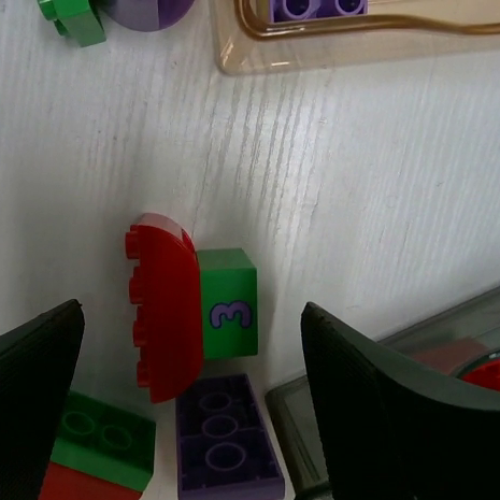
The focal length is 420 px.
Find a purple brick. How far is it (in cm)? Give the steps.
Location: (230, 470)
Endpoints: (178, 450), (268, 437)
Size in pixels = sqrt((268 - 178)**2 + (450 - 437)**2) = 91 px
True size ~ 3.1 cm
Distance = focal length * true size / size in pixels = 420 * 3.1 / 91 = 14.3 cm
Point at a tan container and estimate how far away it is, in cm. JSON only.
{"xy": [399, 29], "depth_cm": 15.2}
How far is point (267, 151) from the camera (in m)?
0.161
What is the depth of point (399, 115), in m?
0.162
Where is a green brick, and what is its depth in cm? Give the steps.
Location: (227, 271)
Endpoints: (201, 305), (256, 301)
Size in pixels = sqrt((256 - 201)**2 + (305 - 301)**2) = 55 px
True size ~ 1.8 cm
Distance = focal length * true size / size in pixels = 420 * 1.8 / 55 = 13.7 cm
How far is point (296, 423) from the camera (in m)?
0.160
